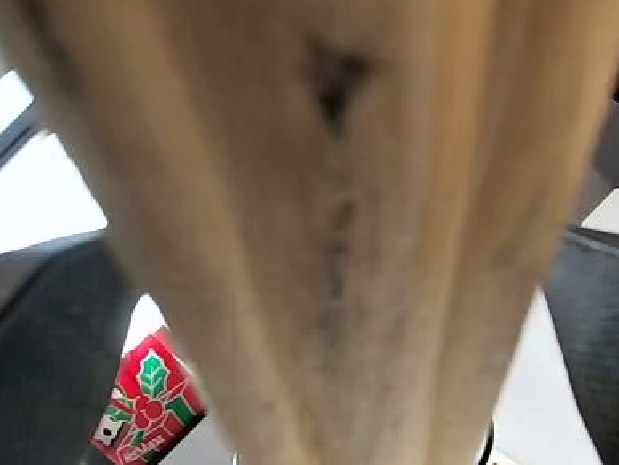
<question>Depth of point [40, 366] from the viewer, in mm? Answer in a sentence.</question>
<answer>From the lens, point [40, 366] is about 64mm away.</answer>
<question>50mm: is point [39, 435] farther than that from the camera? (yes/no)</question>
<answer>yes</answer>
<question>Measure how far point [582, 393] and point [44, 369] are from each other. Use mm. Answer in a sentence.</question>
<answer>A string stretched from point [582, 393] to point [44, 369] would measure 81mm.</answer>
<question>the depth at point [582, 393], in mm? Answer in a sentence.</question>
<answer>From the look of it, point [582, 393] is 80mm from the camera.</answer>
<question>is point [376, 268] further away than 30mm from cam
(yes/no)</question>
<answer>yes</answer>
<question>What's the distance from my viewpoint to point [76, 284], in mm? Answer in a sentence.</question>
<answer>The z-distance from the camera to point [76, 284] is 73mm.</answer>
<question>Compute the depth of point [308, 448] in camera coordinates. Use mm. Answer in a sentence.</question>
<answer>The camera is separated from point [308, 448] by 84mm.</answer>
